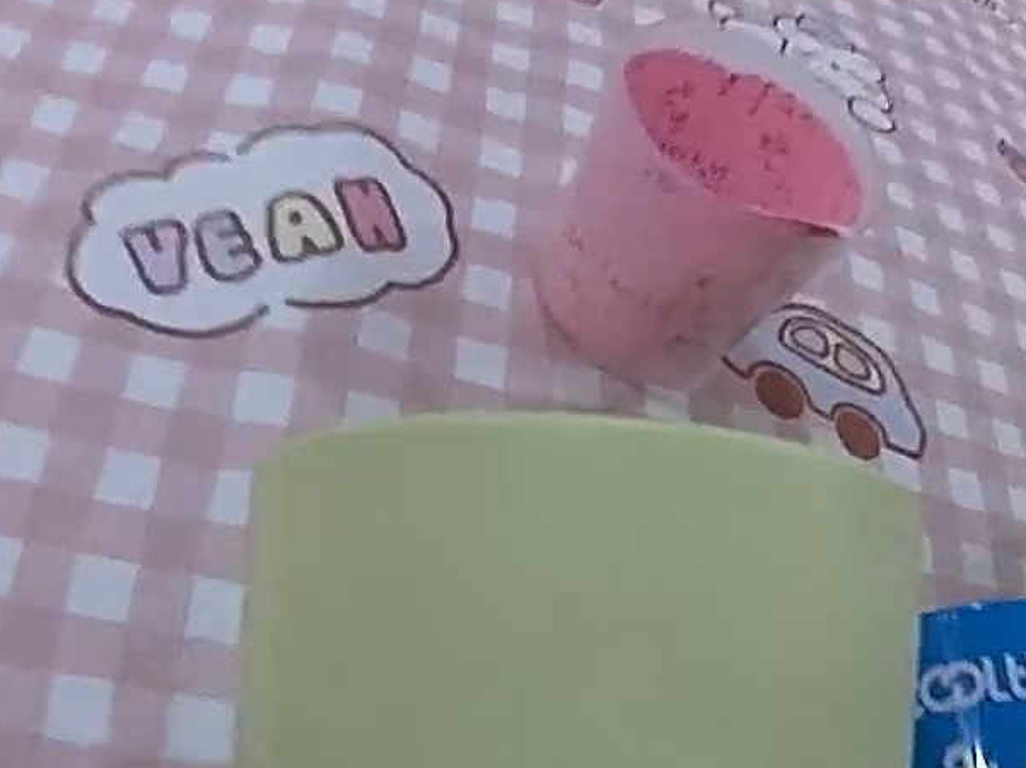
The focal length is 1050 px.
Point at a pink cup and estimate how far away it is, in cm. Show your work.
Pixel: (719, 180)
Opposite edges: (590, 134), (796, 291)
Size in the image = √((796 - 590)² + (291 - 134)²) = 259 px
Actual size ≈ 5.6 cm
Depth = focal length × actual size / size in the image = 1050 × 5.6 / 259 = 22.7 cm
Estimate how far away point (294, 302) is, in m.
0.231
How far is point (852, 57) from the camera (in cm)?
38.4
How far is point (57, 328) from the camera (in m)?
0.206
